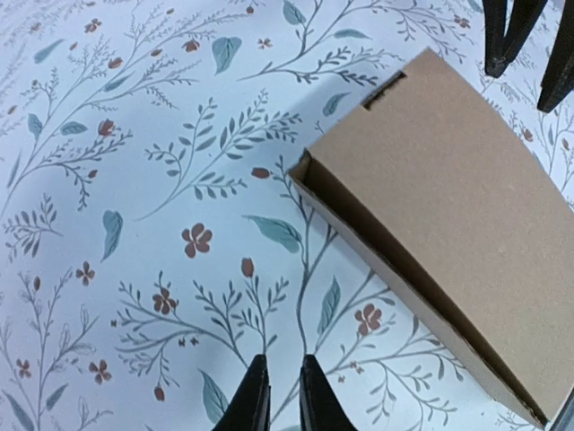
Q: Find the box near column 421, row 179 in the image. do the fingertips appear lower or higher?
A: The fingertips are lower in the image.
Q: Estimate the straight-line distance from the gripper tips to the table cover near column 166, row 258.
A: It measures 0.09 m.
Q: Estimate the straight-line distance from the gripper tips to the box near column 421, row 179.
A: It measures 0.08 m.
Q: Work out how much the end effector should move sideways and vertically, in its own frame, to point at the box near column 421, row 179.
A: Move 0.05 m to the right and 0.05 m up.
